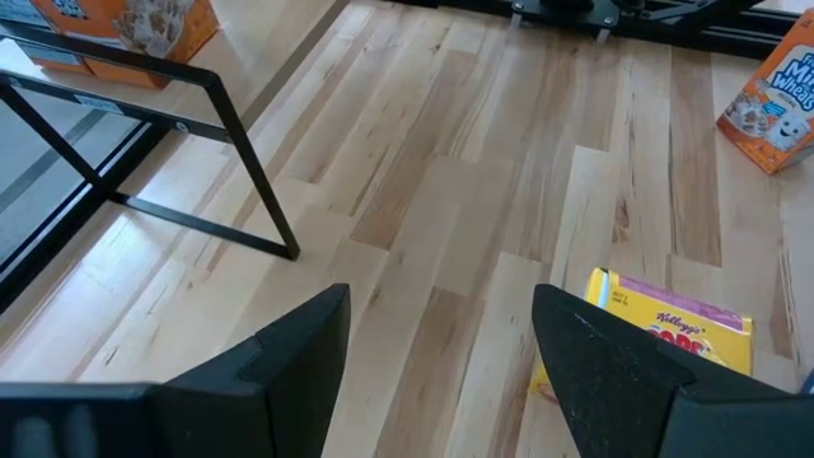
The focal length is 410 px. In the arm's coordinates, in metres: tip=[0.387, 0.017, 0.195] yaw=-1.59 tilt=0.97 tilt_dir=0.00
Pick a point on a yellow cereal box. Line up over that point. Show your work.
Yellow cereal box: pixel (710, 331)
Going straight down, the gripper lands at: (434, 437)
Error right in the picture ~ 0.122 m
Error up in the picture ~ 0.022 m
Picture right, in the arm's axes = (cos(yaw), sin(yaw)) = (cos(-1.59), sin(-1.59)) = (-0.019, -1.000)
Picture up, in the arm's axes = (-sin(yaw), cos(yaw)) = (1.000, -0.019)
Move = error right * picture right + error up * picture up = 0.122 * (-0.019, -1.000) + 0.022 * (1.000, -0.019) = (0.020, -0.122) m
Goal = tip + move = (0.387, 0.017) + (0.020, -0.122) = (0.407, -0.105) m
Distance to move = sqrt(0.020**2 + (-0.122)**2) = 0.124 m
Lined up to begin with (within 0.02 m)? 0.124 >= 0.02, so no
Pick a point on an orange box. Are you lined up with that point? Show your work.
Orange box: pixel (767, 120)
Going straight down, the gripper lands at: (434, 437)
Error right in the picture ~ 0.313 m
Error up in the picture ~ 0.254 m
Picture right, in the arm's axes = (cos(yaw), sin(yaw)) = (cos(-1.59), sin(-1.59)) = (-0.019, -1.000)
Picture up, in the arm's axes = (-sin(yaw), cos(yaw)) = (1.000, -0.019)
Move = error right * picture right + error up * picture up = 0.313 * (-0.019, -1.000) + 0.254 * (1.000, -0.019) = (0.248, -0.318) m
Goal = tip + move = (0.387, 0.017) + (0.248, -0.318) = (0.635, -0.301) m
Distance to move = sqrt(0.248**2 + (-0.318)**2) = 0.403 m
Lined up (within 0.02 m)? 0.403 >= 0.02, so no
